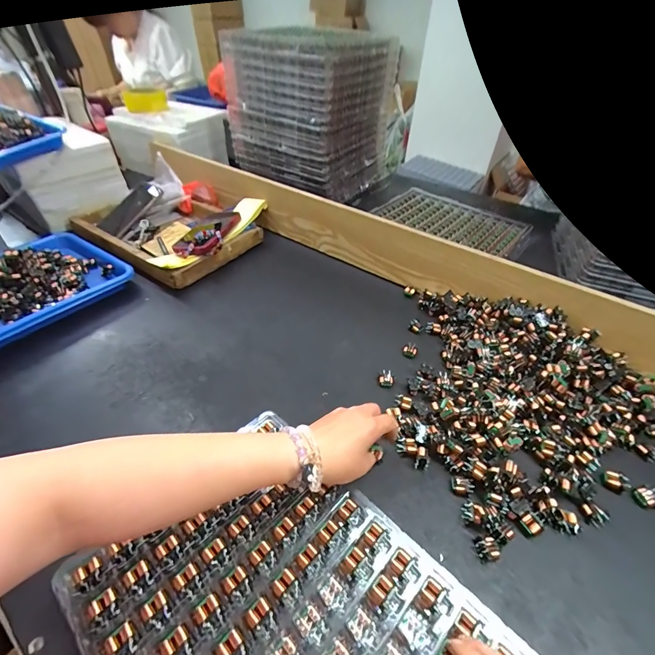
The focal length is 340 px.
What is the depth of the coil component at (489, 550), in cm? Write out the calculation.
Edges: (474, 549), (500, 549)
Actual span ≈ 2.6 cm
Apparent span = 500 - 474 = 26 px
Depth = focal length · actual span / apparent span = 340 · 2.6 / 26 = 34.0 cm
